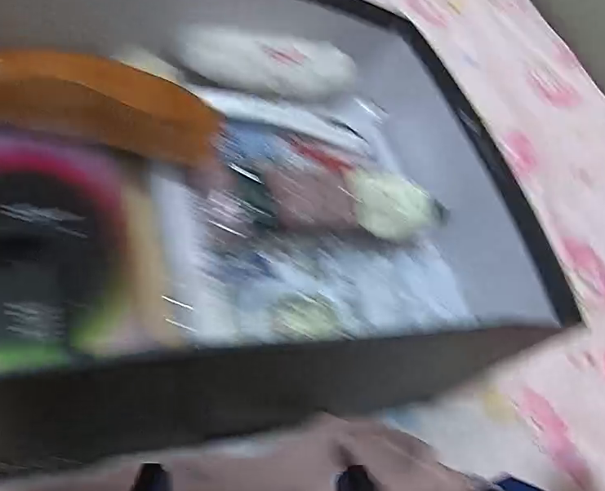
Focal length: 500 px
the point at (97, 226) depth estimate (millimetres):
191
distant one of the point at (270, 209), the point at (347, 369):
point at (270, 209)
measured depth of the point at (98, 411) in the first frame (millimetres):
120
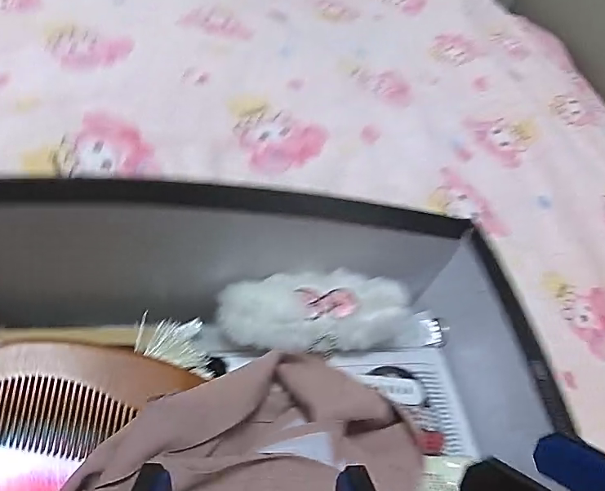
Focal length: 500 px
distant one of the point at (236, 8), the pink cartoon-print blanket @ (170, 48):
point at (236, 8)
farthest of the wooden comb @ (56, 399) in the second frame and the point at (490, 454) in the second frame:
point at (490, 454) in the second frame
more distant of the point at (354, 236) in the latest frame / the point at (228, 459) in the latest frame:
point at (354, 236) in the latest frame
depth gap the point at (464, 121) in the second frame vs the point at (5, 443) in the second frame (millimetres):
408
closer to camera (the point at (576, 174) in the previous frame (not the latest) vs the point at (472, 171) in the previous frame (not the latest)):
point at (472, 171) in the previous frame (not the latest)
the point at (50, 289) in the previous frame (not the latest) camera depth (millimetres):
164
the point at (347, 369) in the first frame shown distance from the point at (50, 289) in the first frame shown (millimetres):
109
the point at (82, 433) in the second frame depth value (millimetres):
180
